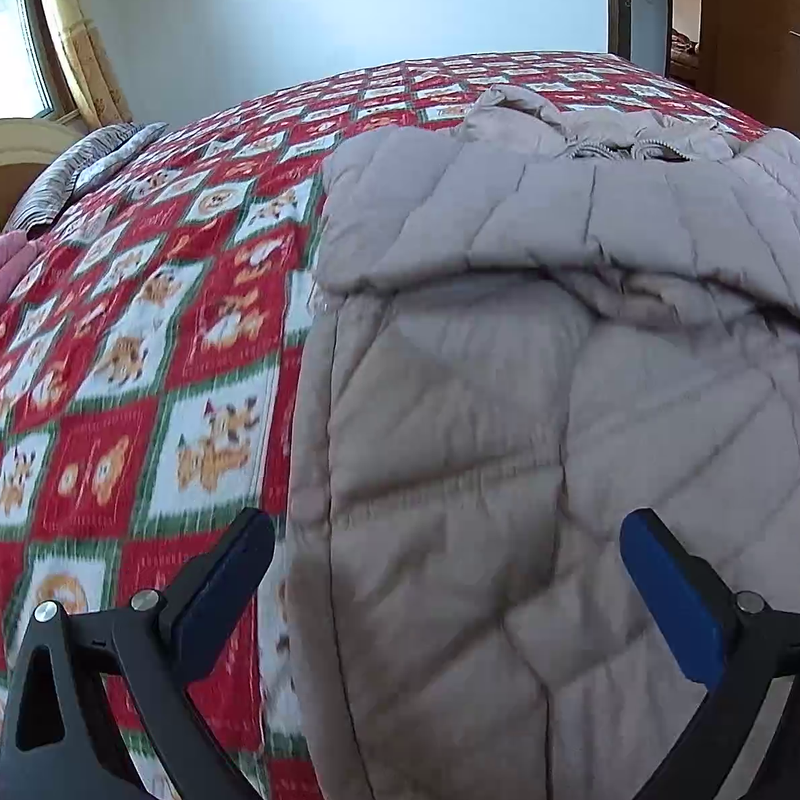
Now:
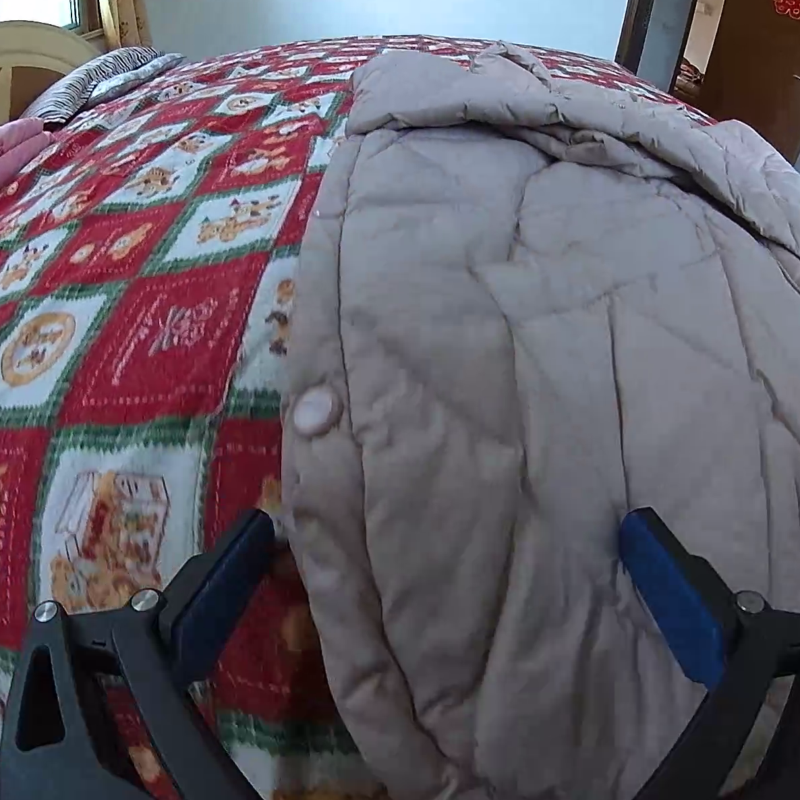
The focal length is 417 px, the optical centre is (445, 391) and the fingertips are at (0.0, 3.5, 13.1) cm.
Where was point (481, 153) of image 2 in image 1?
[499, 329]
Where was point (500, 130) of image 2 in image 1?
[520, 269]
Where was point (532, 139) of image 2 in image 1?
[567, 281]
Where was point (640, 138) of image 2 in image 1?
[720, 275]
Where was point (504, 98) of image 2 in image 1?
[521, 235]
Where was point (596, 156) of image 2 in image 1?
[663, 320]
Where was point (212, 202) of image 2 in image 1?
[185, 405]
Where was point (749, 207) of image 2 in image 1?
out of view
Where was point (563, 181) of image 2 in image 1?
[618, 367]
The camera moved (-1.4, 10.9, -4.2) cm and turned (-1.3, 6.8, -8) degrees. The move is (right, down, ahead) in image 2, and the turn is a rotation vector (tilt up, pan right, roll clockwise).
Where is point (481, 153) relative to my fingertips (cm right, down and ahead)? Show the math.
Match in image 1: (499, 329)
Lens distortion: too large to triangulate
Estimated depth ≈ 20.2 cm
Right of the camera ≈ 2.0 cm
Down from the camera ≈ -13.1 cm
Offset = (right, down, depth) - fingertips = (2.0, -13.1, 20.2) - (0.0, 3.5, 13.1) = (2.0, -16.6, 7.1) cm
Would the fingertips close on that exact spot? no
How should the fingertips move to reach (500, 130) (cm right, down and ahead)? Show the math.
Match in image 1: (520, 269)
Lens distortion: too large to triangulate
Estimated depth ≈ 21.9 cm
Right of the camera ≈ 3.4 cm
Down from the camera ≈ -16.1 cm
Offset = (right, down, depth) - fingertips = (3.4, -16.1, 21.9) - (0.0, 3.5, 13.1) = (3.4, -19.6, 8.8) cm
Would the fingertips close on that exact spot? no
